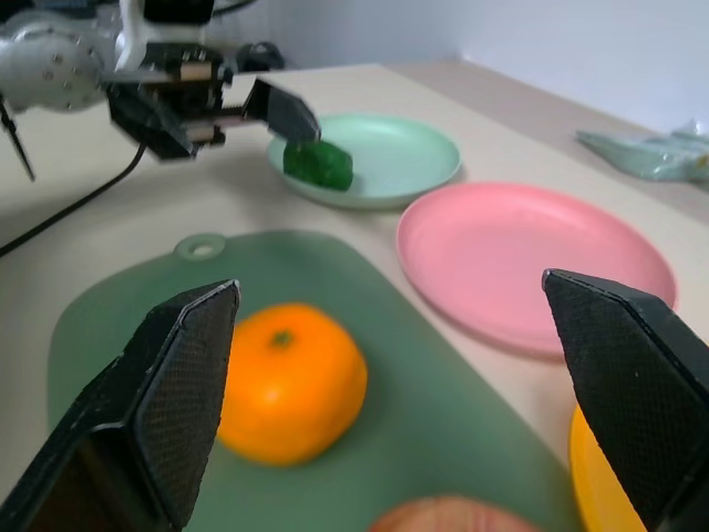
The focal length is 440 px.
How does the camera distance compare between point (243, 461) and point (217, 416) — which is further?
point (243, 461)

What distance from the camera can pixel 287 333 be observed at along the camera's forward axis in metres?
0.20

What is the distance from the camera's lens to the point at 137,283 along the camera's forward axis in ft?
0.99

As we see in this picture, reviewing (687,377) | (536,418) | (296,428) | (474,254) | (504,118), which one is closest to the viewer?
(687,377)

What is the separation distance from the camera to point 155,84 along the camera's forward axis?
9.95 inches

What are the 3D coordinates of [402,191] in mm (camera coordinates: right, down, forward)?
(50, -69, 415)

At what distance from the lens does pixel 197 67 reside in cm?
26.1

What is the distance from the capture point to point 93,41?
0.27m

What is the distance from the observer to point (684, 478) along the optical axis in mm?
60

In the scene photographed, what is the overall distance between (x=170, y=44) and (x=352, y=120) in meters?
0.29

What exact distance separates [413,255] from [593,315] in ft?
0.84

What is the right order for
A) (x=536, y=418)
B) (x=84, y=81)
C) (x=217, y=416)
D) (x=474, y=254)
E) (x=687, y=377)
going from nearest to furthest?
1. (x=687, y=377)
2. (x=217, y=416)
3. (x=536, y=418)
4. (x=84, y=81)
5. (x=474, y=254)

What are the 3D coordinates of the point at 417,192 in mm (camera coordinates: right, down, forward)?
(59, -64, 389)

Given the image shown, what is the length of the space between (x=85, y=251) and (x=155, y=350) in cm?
31.4

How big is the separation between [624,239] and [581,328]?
307 millimetres

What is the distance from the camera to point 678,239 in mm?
374

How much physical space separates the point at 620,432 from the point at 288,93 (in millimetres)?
262

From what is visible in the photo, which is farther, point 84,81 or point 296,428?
point 84,81

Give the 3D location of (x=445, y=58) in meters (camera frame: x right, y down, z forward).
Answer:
(0.188, -0.404, 0.855)

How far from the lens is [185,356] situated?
0.231 feet

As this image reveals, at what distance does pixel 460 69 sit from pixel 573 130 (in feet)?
1.01

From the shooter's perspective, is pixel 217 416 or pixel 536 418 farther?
pixel 536 418

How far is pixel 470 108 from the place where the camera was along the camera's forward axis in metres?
0.63
